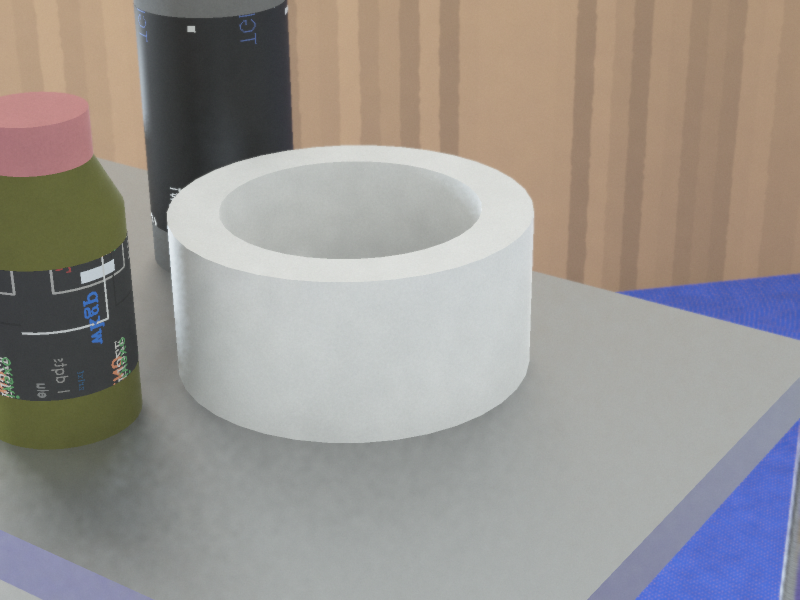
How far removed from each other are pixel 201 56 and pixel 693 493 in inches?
8.08

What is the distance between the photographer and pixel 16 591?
2.277 feet

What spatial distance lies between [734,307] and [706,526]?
105.7cm

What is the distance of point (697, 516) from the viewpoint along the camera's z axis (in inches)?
15.86

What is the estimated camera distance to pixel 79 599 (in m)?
0.371

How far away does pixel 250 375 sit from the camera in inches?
16.39

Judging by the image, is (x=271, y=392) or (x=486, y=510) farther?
(x=271, y=392)

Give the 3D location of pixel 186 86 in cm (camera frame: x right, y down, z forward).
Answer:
(-6.8, -6.8, 48.6)

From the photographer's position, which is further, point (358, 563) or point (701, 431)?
point (701, 431)

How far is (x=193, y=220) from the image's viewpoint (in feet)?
1.429

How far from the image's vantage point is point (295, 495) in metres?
0.393

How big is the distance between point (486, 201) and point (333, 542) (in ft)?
0.398

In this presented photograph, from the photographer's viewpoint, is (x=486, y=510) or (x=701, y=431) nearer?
(x=486, y=510)

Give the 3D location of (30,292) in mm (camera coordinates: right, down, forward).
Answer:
(-95, -2, 395)

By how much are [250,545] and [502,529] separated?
6.2 cm

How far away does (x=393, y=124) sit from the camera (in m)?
3.790

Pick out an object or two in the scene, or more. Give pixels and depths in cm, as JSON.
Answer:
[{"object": "bottle", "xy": [62, 281], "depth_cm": 39.6}]

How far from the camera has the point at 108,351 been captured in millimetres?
411
